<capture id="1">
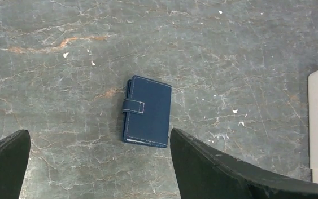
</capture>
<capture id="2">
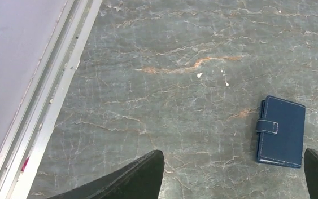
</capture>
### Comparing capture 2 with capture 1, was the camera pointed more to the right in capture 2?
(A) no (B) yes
A

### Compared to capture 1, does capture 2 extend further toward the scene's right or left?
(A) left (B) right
A

